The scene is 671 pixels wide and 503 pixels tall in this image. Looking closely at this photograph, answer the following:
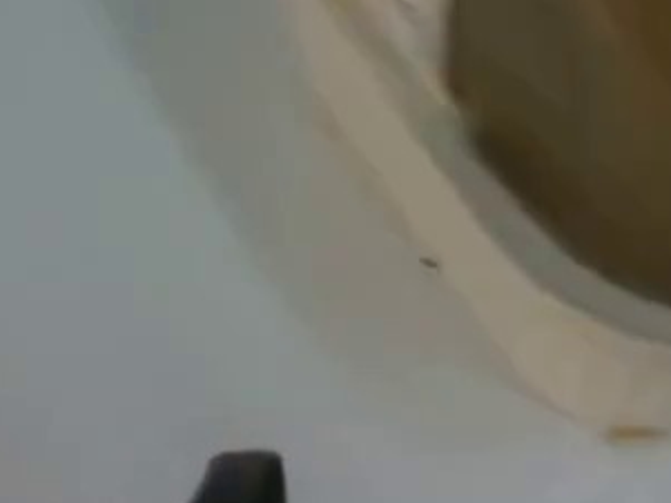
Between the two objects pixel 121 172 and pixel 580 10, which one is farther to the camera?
pixel 121 172

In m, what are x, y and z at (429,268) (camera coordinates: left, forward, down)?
(-0.031, 0.455, 0.006)

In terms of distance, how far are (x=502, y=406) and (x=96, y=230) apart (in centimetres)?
15.0

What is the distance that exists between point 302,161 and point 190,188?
0.040 metres

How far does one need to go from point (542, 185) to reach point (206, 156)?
184 mm

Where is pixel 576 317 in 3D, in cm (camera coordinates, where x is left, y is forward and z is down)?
(-5.2, 30.0, 1.4)

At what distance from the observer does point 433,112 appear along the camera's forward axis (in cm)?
32.8

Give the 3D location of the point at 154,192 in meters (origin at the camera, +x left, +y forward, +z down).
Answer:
(0.063, 0.474, -0.021)

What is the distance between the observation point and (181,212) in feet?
1.541

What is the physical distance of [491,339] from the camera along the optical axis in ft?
1.445

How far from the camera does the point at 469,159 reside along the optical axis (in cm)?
32.1

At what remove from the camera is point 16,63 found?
502 millimetres

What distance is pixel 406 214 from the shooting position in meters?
0.452

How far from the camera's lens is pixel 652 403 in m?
0.384

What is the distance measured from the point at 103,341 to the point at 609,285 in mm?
202

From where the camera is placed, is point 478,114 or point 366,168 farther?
point 366,168

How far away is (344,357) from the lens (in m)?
0.442

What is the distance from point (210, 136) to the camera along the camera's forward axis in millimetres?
482

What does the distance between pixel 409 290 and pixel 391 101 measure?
0.125 metres

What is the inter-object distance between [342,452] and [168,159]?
124 mm
